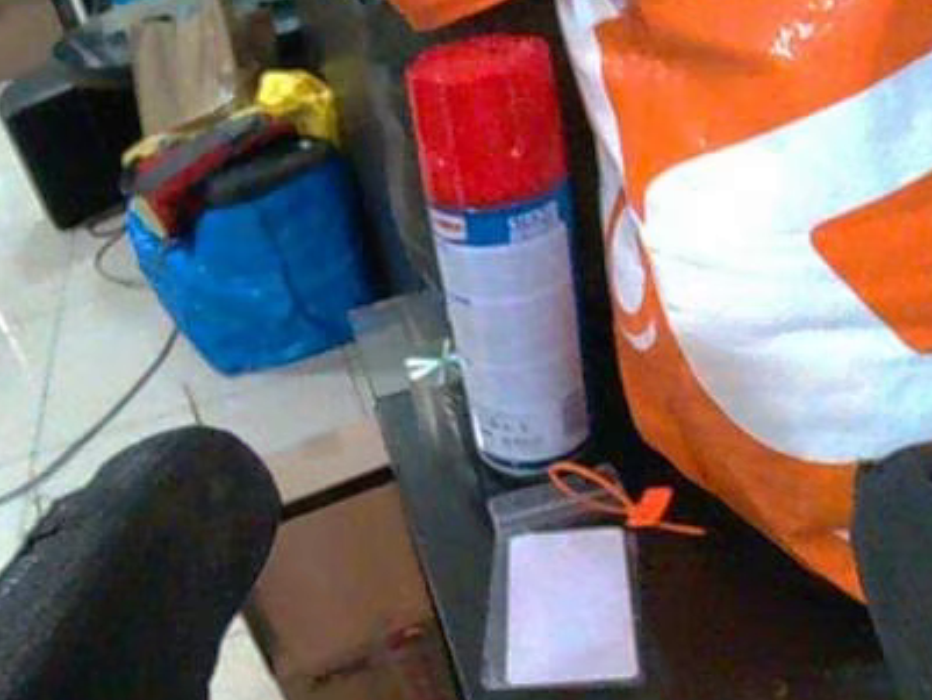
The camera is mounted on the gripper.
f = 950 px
the small white card at (570,598) est. width: 2.0 inches
